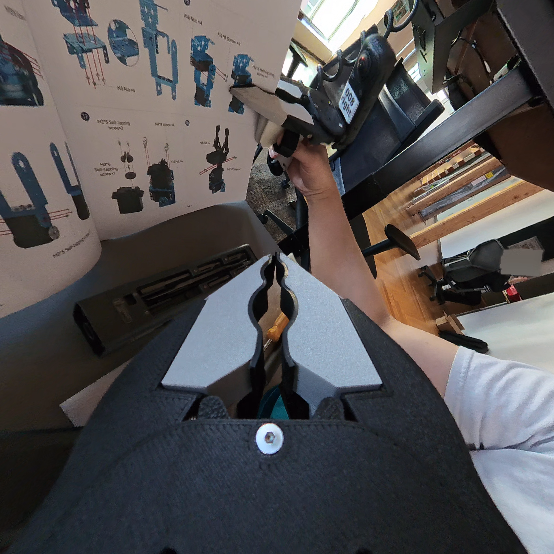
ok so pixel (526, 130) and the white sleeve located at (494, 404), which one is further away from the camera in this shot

pixel (526, 130)

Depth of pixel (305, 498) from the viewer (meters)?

0.042

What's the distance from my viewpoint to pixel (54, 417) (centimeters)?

14.7

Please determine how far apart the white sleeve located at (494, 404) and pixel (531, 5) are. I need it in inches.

23.9

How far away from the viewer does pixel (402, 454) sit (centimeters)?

4.7

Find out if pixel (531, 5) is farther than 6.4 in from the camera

Yes

